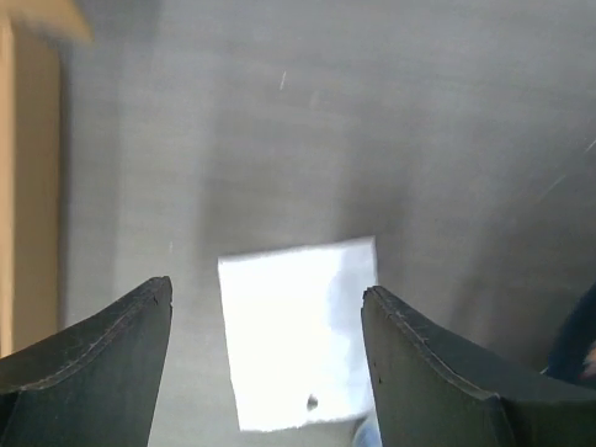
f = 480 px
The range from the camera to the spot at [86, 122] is twenty-nine centimetres.
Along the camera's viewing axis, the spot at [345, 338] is thirty centimetres out.
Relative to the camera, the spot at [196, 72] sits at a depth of twenty-nine centimetres.
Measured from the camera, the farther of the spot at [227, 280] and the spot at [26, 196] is the spot at [227, 280].
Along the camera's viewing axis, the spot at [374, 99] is thirty centimetres out.
